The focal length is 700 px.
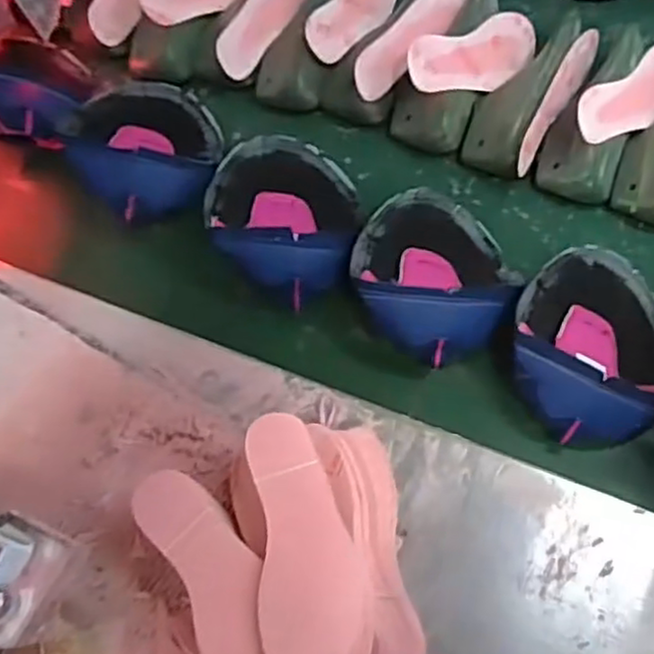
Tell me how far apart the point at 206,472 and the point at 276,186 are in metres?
0.323

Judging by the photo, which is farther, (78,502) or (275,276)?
(275,276)

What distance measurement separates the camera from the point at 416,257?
71.9cm

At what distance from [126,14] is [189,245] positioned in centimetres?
32.9

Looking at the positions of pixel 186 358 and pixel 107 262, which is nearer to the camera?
pixel 186 358

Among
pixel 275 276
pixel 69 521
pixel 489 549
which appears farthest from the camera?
pixel 275 276

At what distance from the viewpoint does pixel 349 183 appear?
806mm

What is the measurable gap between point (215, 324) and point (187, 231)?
4.53 inches

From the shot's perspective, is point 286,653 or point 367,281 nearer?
point 286,653

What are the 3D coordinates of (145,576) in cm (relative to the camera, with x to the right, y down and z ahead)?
(-16.1, 22.4, 62.1)

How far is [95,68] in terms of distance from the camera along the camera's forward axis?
957 mm

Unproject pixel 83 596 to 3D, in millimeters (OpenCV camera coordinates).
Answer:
(-215, 241, 622)

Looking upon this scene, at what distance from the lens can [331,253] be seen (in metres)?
0.726

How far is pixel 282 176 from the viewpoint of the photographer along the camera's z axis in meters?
0.802

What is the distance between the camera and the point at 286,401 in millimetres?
682

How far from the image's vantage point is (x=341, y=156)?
2.719 ft

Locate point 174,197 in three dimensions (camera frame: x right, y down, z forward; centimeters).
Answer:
(-15.9, -13.3, 79.2)

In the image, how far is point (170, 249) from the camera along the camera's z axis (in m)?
0.810

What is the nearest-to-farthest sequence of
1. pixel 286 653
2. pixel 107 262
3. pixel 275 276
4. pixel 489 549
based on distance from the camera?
1. pixel 286 653
2. pixel 489 549
3. pixel 275 276
4. pixel 107 262

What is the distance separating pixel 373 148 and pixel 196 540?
493 mm

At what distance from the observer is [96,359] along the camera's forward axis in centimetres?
71.3

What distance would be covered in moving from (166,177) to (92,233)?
0.112 m

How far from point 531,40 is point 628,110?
18.0 centimetres
